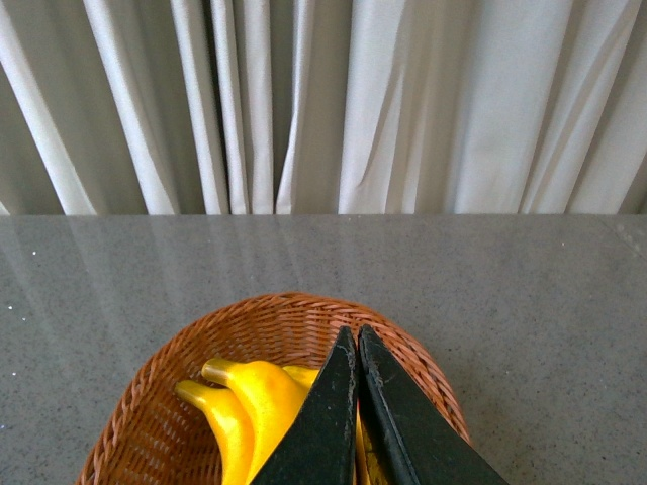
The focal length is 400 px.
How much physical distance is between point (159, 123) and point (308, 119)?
222 millimetres

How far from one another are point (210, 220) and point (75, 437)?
14.25 inches

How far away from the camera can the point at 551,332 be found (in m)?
0.425

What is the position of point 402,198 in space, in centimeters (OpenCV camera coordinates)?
(12.5, -7.7, 63.6)

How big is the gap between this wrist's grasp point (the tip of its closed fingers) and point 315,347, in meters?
0.283

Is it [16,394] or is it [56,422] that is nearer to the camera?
[56,422]

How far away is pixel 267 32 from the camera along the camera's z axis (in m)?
0.501

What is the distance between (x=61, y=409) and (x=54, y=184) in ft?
1.333

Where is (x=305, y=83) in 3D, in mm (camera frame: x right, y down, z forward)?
(-24, -215, 525)

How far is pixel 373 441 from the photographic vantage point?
81 millimetres

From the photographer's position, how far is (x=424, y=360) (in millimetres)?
312

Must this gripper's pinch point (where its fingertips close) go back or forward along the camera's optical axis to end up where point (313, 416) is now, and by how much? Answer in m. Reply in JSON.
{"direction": "back", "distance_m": 0.033}

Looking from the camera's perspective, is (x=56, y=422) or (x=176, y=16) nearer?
(x=56, y=422)

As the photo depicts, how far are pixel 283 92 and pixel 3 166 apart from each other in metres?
0.445

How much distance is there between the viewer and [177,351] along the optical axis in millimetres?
328

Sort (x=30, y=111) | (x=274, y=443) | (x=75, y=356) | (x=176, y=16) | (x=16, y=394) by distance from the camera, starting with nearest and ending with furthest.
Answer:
(x=274, y=443) → (x=16, y=394) → (x=75, y=356) → (x=176, y=16) → (x=30, y=111)

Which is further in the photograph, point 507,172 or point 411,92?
point 507,172

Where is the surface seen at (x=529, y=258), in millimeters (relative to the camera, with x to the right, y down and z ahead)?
(277, 15, 541)

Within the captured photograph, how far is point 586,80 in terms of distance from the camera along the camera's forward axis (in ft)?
1.651

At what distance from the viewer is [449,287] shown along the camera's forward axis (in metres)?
0.491

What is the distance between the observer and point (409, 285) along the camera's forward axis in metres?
0.496

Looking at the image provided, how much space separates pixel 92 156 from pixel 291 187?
12.41 inches

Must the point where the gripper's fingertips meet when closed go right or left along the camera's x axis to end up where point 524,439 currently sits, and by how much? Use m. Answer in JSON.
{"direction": "right", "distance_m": 0.156}

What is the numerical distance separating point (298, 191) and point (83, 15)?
1.211ft

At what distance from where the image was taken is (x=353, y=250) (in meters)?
0.561

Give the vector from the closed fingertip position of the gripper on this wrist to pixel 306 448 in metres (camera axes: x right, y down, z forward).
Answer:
(-0.010, 0.008, -0.039)

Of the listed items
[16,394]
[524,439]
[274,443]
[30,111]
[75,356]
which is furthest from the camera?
[30,111]
